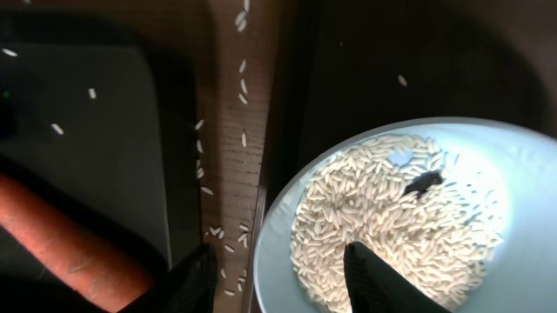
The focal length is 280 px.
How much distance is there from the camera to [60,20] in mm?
138

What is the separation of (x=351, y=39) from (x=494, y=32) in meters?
0.06

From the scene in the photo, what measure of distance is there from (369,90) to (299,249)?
0.08 m

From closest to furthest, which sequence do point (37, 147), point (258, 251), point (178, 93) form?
point (258, 251), point (178, 93), point (37, 147)

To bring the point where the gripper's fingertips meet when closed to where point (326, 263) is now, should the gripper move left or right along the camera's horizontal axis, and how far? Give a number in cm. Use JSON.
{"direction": "right", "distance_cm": 2.2}

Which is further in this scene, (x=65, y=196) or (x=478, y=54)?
(x=65, y=196)

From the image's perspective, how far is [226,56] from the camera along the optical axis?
13.1 centimetres

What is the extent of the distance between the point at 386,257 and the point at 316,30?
0.11 m

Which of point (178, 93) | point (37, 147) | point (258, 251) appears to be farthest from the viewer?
point (37, 147)

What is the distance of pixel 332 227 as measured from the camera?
129mm

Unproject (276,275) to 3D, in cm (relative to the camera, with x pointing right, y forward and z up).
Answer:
(-0.2, 12.0, -5.0)

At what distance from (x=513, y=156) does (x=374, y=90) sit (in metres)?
0.06

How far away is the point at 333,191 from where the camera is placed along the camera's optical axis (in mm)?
129

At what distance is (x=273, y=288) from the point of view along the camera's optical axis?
0.382 feet

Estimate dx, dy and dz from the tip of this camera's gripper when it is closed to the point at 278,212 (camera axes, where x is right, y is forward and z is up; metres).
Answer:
(0.000, 0.023, 0.010)

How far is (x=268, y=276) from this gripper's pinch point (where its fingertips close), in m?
0.03

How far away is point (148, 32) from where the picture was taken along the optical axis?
13.4 centimetres

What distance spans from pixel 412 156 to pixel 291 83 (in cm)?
6.3

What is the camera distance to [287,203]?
0.404ft

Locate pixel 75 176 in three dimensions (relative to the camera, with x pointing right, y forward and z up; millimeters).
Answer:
(-119, 162, -11)

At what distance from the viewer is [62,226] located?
0.16 metres

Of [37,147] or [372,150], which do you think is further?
[37,147]

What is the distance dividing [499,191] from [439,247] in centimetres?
3.5

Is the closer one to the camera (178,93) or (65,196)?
(178,93)

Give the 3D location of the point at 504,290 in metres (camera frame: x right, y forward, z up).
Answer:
(0.098, 0.122, -0.059)

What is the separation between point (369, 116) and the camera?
4.97 inches

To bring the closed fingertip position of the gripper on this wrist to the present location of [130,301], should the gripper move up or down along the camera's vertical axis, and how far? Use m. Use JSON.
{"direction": "down", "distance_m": 0.045}
